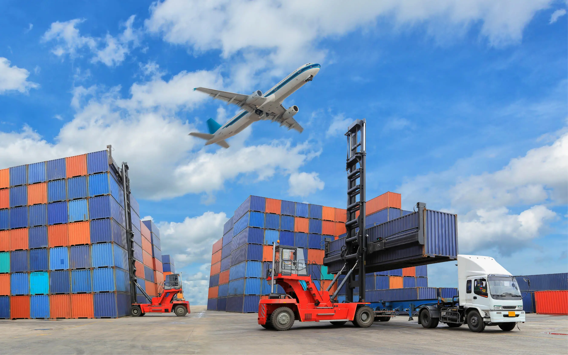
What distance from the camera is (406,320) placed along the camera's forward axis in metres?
26.0

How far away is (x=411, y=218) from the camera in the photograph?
64.7 ft

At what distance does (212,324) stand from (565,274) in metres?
40.7

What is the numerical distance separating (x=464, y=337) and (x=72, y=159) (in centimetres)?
3406

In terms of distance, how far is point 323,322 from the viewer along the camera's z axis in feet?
74.8

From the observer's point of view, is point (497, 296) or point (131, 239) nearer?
point (497, 296)

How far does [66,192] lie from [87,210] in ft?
8.87

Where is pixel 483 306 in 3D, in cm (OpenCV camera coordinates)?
(801, 518, 1664)

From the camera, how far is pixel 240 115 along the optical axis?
132ft

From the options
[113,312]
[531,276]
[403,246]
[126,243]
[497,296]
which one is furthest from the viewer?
[531,276]

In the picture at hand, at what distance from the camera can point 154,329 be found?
64.3 ft

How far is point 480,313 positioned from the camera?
16.6 m

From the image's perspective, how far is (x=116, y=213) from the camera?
37219 millimetres

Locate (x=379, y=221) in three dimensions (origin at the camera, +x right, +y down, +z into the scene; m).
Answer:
(10.53, 4.83, 45.44)

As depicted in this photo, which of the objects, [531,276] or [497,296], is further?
[531,276]

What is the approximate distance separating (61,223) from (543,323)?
36504 millimetres

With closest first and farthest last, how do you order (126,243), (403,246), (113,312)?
(403,246)
(113,312)
(126,243)

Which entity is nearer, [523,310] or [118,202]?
[523,310]

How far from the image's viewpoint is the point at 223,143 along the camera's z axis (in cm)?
4594

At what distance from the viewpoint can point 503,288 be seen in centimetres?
1673

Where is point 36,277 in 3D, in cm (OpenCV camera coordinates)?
(-2110, 849, 3525)

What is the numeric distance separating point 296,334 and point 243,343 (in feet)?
11.3

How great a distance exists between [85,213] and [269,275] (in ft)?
76.7
